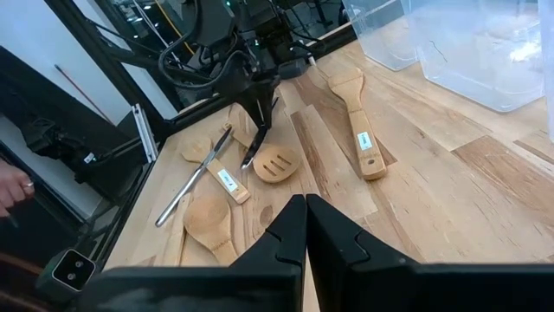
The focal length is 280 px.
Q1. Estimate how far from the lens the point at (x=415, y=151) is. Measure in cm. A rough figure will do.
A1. 29 cm.

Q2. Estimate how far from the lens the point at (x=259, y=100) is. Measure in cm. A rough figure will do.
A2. 46 cm.

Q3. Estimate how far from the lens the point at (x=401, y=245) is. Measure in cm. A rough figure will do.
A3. 22 cm.

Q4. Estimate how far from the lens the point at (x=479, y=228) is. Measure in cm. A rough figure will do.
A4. 20 cm.

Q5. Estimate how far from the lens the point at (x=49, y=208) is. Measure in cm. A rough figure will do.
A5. 244 cm.

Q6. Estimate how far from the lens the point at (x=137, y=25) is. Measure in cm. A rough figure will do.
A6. 334 cm.

